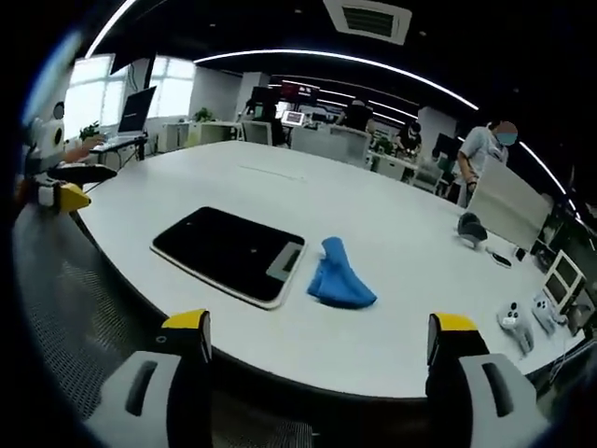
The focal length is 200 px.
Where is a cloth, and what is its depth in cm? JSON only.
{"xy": [338, 278], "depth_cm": 24.4}
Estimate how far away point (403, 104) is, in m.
4.689
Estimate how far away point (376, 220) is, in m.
0.493
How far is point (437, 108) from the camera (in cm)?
409.8
